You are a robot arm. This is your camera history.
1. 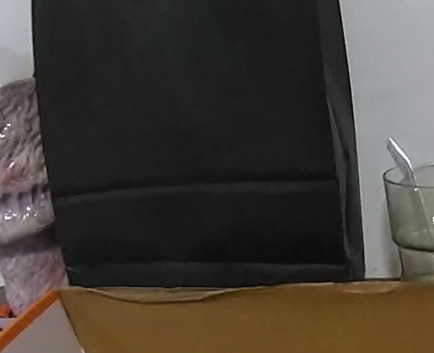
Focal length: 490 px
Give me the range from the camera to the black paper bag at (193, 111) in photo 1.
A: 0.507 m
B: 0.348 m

B

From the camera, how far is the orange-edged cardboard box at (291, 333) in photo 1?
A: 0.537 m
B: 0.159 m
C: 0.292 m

C

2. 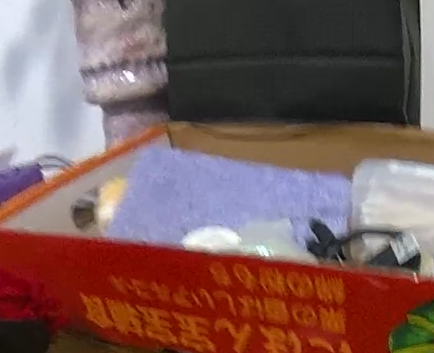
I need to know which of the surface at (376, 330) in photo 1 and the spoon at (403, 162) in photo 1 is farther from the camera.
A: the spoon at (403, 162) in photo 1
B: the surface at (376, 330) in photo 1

A

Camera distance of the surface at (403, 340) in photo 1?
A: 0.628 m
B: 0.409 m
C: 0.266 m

C

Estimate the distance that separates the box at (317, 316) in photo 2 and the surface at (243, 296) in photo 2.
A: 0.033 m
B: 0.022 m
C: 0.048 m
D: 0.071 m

A

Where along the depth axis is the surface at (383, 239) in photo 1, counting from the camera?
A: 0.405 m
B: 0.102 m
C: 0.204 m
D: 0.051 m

A

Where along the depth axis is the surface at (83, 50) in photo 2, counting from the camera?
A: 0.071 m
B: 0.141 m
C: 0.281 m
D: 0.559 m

D

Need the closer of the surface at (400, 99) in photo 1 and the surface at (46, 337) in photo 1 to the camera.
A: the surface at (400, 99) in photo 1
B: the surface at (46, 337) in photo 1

B

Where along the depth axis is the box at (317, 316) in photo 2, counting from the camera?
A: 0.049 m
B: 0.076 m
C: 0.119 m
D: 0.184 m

D

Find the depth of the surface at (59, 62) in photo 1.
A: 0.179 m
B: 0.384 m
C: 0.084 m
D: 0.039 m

B

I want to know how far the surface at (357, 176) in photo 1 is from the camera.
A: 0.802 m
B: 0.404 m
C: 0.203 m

B

